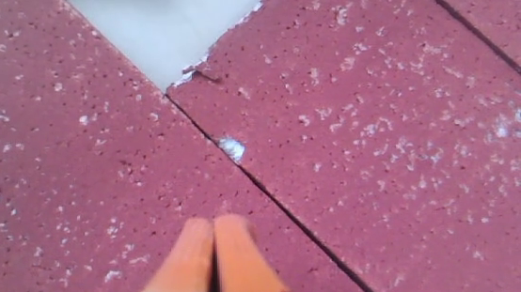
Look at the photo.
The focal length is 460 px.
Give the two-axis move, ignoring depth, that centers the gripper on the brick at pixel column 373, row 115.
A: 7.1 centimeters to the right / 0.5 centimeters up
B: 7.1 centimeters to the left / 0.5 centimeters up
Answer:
A
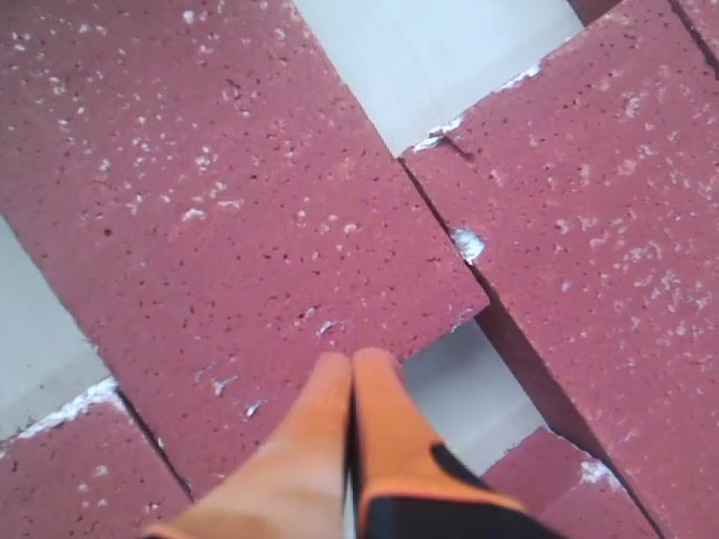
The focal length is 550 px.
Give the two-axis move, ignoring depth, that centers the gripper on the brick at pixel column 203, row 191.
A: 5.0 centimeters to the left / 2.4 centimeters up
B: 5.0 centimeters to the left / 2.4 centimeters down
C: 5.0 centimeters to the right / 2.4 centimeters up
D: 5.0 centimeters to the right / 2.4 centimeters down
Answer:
A
